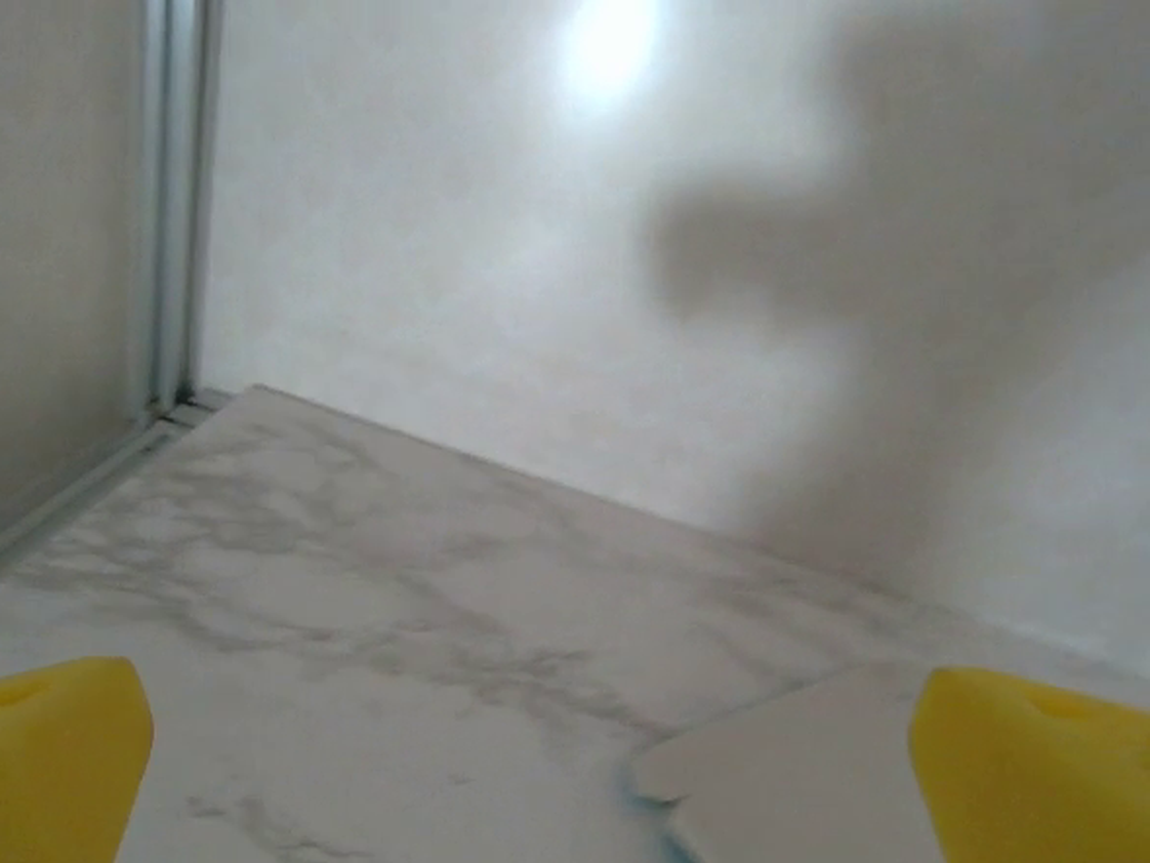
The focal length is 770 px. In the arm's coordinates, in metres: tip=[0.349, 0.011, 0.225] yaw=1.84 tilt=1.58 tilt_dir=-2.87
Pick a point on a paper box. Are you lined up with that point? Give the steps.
Paper box: pixel (821, 783)
Where the gripper would land, going straight down: below the image
Gap right in the image ≈ 0.213 m
Gap up in the image ≈ 0.197 m
Image right, in the arm's axes = (cos(yaw), sin(yaw)) = (cos(1.84), sin(1.84)) = (-0.266, 0.964)
Image up, in the arm's axes = (-sin(yaw), cos(yaw)) = (-0.964, -0.266)
Move = gap right · image right + gap up · image up = 0.213 · (-0.266, 0.964) + 0.197 · (-0.964, -0.266) = (-0.247, 0.153) m
Target = tip + move = (0.349, 0.011) + (-0.247, 0.153) = (0.102, 0.164) m
Distance to move = √((-0.247)² + 0.153²) = 0.291 m
Lined up (within 0.02 m)? 0.291 ≥ 0.02, so no
